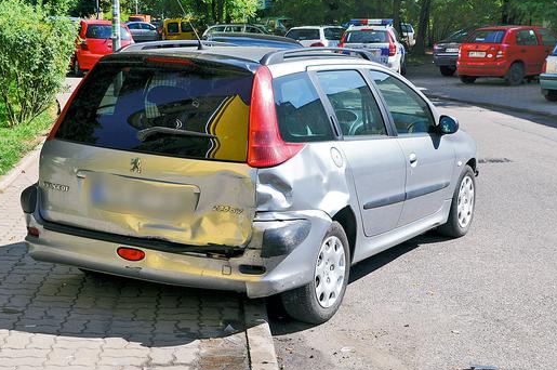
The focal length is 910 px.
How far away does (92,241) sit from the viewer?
17.9ft

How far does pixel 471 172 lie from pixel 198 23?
142ft

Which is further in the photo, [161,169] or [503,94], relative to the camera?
[503,94]

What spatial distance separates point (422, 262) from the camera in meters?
7.24

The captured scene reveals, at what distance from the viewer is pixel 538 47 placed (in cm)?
2803

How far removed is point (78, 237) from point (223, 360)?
130cm

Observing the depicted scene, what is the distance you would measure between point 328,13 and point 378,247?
3734cm

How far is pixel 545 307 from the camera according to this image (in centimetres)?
605

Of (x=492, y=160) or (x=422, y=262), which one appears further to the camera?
(x=492, y=160)

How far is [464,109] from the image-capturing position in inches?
808

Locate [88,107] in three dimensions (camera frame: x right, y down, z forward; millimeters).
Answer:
(-1195, -486, 5733)

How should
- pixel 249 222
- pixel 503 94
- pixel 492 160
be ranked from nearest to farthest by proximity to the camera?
pixel 249 222 → pixel 492 160 → pixel 503 94

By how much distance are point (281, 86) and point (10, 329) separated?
2109 millimetres

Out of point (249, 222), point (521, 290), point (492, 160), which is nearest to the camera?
point (249, 222)

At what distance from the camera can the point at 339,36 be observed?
32075 millimetres

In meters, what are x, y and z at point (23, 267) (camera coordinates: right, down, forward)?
(-1.81, 0.59, 6.51)

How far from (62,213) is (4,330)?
32.0 inches

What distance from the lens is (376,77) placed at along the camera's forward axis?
6.73 metres

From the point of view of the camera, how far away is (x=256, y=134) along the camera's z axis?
5.18 metres

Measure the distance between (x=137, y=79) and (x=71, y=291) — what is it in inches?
58.9

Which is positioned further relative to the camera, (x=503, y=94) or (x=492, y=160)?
(x=503, y=94)

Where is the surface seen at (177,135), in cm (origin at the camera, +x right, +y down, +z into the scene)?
(-58, -29, 528)

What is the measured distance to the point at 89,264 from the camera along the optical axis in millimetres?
5503
